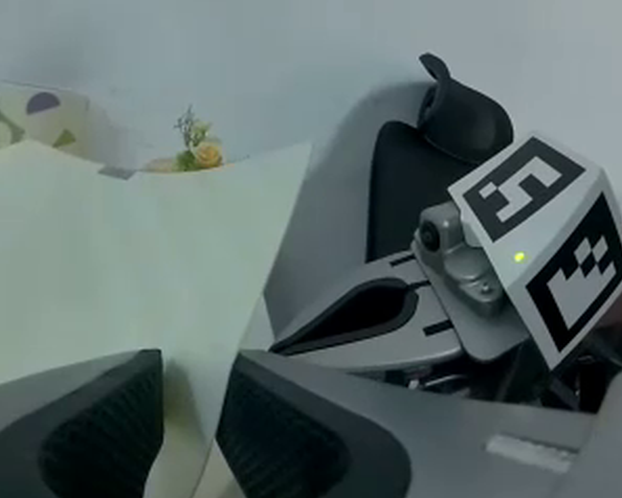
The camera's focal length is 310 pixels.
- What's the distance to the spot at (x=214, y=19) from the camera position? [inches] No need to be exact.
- 19 inches
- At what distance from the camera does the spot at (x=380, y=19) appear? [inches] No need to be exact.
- 23 inches
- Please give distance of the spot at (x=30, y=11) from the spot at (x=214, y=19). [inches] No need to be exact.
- 15 inches
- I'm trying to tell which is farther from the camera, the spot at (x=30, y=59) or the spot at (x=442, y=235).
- the spot at (x=30, y=59)
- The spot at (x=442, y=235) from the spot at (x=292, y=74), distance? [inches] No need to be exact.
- 20 inches
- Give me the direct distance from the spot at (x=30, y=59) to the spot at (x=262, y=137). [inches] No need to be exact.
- 20 inches
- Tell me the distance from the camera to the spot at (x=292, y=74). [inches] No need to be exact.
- 22 inches
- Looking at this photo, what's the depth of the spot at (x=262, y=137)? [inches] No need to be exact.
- 24 inches
